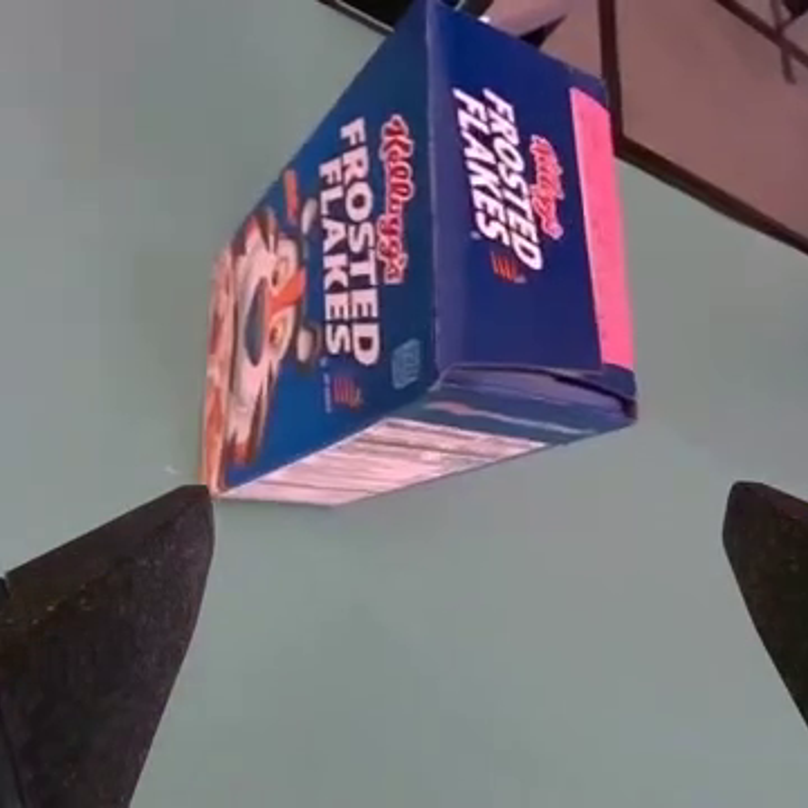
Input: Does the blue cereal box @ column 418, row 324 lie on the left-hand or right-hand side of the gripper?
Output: left
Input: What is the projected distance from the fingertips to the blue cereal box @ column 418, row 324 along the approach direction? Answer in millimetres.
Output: Approximately 17 mm.
